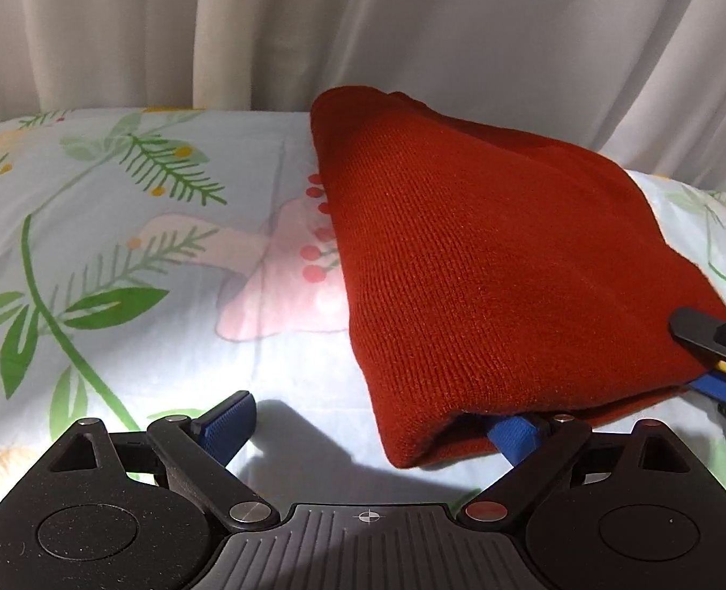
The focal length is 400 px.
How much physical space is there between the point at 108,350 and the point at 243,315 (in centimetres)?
6.9

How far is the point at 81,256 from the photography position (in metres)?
0.191

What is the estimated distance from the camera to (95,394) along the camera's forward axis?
14.5cm

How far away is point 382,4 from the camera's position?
30.3cm

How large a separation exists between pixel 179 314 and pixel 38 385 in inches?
3.22

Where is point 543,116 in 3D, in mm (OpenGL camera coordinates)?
(213, 213, -415)

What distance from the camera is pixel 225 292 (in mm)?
193

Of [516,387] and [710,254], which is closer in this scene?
[516,387]

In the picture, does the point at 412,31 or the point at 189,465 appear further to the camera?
the point at 412,31

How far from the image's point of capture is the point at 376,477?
14.6 centimetres

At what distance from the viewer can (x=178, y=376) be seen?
16.0 cm

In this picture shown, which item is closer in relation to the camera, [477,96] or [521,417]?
[521,417]

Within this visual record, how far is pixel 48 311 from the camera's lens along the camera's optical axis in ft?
0.541

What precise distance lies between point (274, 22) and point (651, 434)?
395 millimetres

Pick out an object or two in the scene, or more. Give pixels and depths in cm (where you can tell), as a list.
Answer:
- rust-red knitted garment (479, 277)
- pale curtain (367, 20): 31.6 cm
- floral sheet (115, 245): 20.0 cm

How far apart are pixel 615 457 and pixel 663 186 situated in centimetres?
43.0

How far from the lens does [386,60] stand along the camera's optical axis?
354 millimetres

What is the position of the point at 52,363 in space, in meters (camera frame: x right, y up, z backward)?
(-0.148, -0.031, -0.149)
